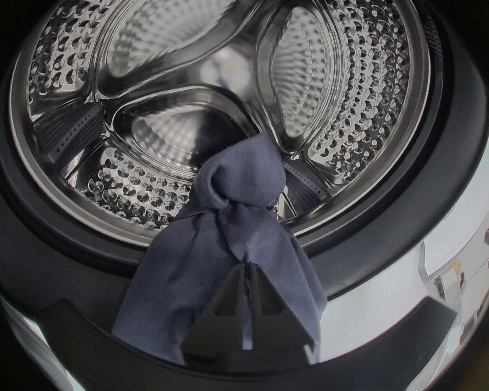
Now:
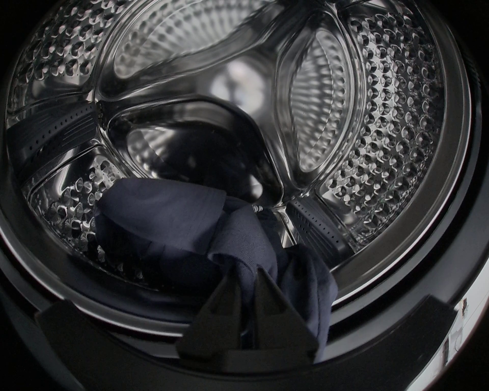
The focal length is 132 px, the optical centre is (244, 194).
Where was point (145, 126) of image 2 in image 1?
[146, 115]
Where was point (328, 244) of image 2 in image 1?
[312, 195]
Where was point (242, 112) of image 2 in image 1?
[229, 92]
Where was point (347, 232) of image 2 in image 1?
[330, 186]
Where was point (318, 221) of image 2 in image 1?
[303, 177]
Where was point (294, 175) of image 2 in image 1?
[282, 141]
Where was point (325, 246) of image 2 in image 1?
[310, 198]
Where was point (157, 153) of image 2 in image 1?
[160, 136]
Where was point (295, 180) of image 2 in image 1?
[283, 145]
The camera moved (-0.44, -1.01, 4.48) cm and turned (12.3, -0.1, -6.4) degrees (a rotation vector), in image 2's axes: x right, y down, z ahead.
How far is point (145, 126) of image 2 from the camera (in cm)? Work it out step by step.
In image 1: (146, 115)
Lens distortion: too large to triangulate
Estimated depth ≈ 16.8 cm
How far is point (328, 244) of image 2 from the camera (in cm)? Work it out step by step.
In image 1: (312, 195)
Lens distortion: too large to triangulate
Estimated depth ≈ 16.1 cm
